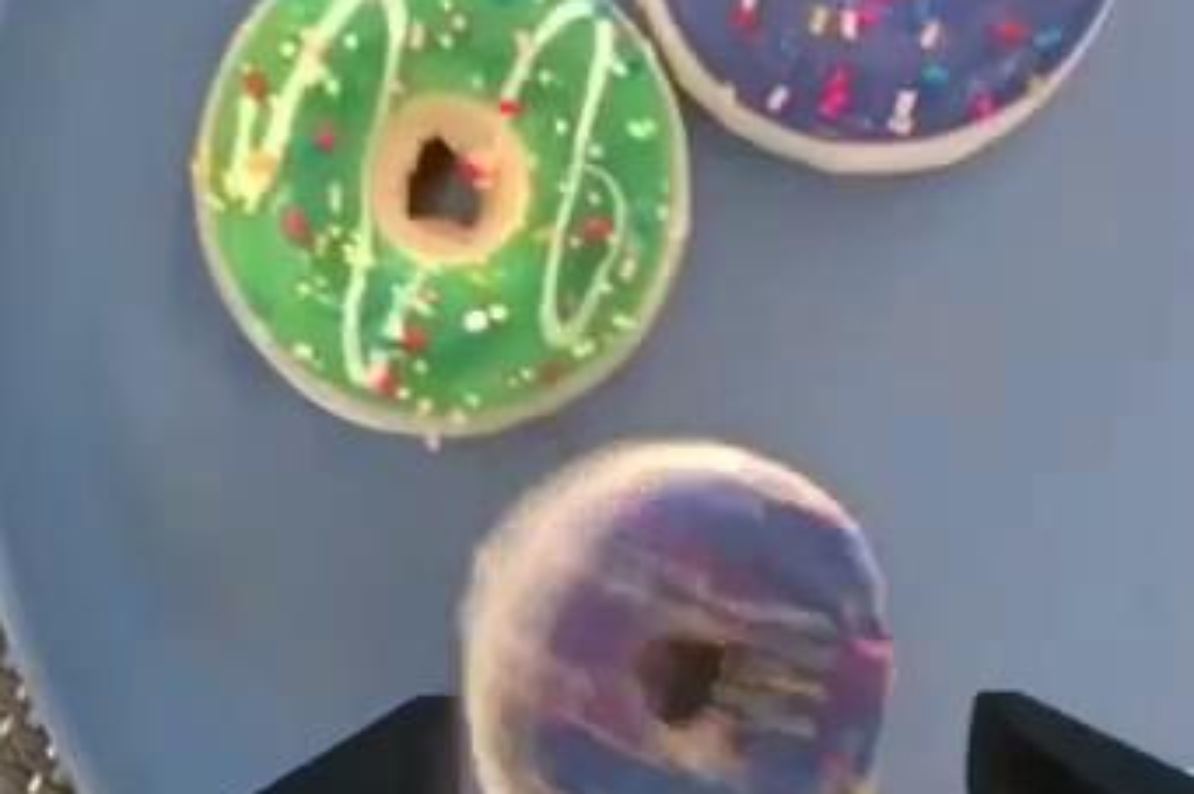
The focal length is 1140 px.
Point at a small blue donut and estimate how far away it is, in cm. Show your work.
Position in the image: (884, 29)
Endpoints: (660, 43), (1087, 43)
Size in the image = 1087 - 660 = 427 px
Real size ≈ 4.1 cm
Distance = focal length × real size / size in the image = 1140 × 4.1 / 427 = 10.9 cm
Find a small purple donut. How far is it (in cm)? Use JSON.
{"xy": [681, 680], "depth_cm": 11.9}
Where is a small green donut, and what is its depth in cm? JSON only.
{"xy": [442, 173], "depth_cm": 11.1}
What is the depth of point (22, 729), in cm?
14.2
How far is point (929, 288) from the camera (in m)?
0.127
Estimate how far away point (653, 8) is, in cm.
11.0
